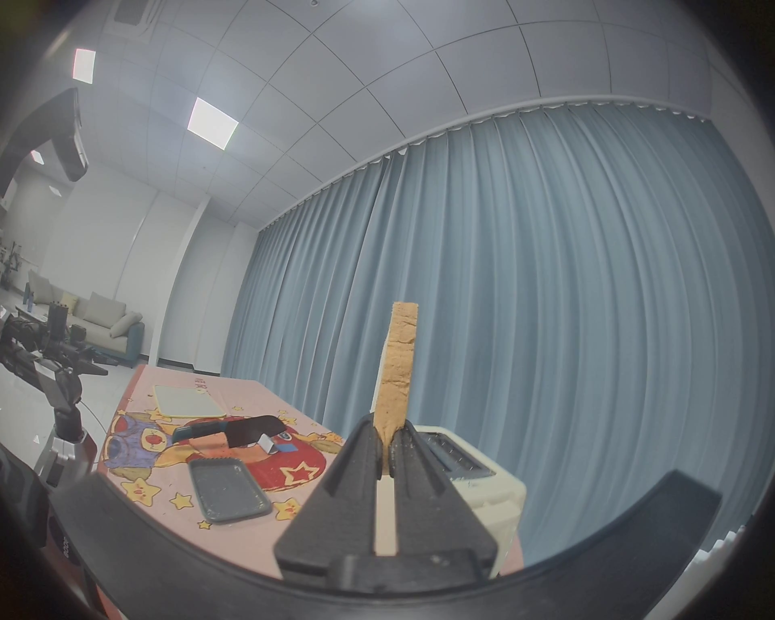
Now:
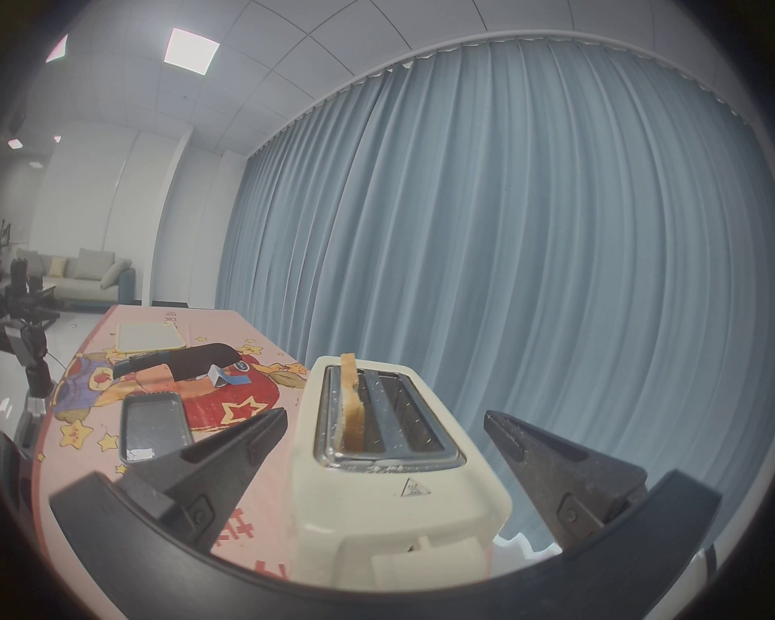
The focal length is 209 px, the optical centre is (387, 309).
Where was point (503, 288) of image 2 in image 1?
[505, 352]
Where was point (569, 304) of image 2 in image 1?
[564, 357]
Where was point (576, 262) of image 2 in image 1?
[565, 319]
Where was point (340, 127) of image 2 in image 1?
[348, 211]
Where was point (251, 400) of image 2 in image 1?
[304, 464]
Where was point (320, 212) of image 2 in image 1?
[333, 289]
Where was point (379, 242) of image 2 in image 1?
[390, 318]
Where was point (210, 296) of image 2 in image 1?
[217, 360]
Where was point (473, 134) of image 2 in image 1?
[465, 217]
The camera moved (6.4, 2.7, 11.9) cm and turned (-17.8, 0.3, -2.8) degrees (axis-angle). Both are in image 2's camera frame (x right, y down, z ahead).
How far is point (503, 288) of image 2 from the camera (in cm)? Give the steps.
Same point in image 1: (505, 352)
Lens distortion: too large to triangulate
Depth by eye ≈ 71.0 cm
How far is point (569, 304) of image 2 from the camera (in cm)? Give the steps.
Same point in image 1: (564, 357)
Lens distortion: too large to triangulate
Depth by eye ≈ 58.0 cm
